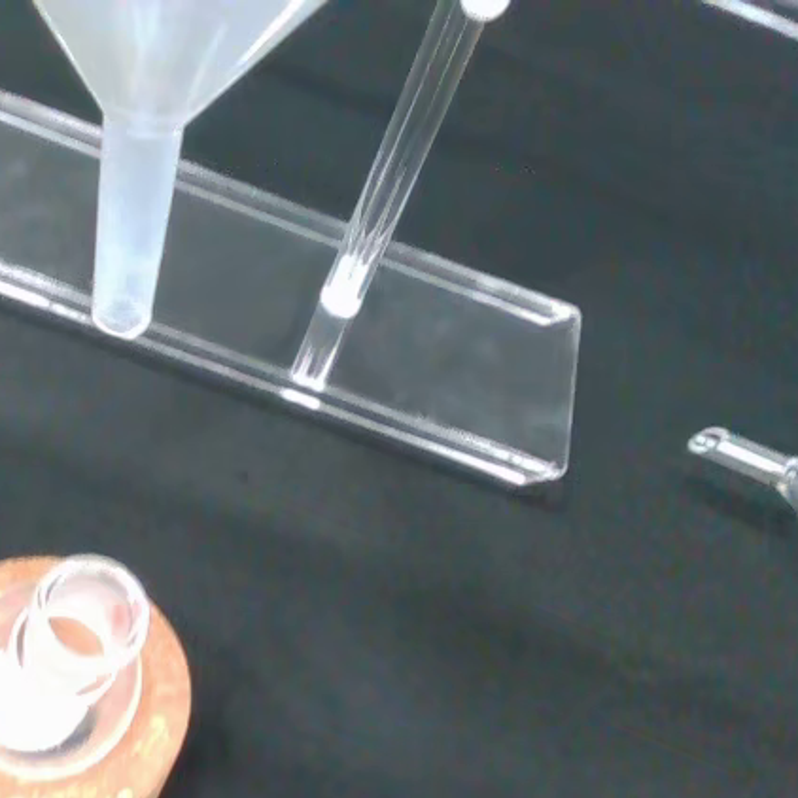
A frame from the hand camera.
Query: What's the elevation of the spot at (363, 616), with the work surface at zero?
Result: Roughly 0.000 m.
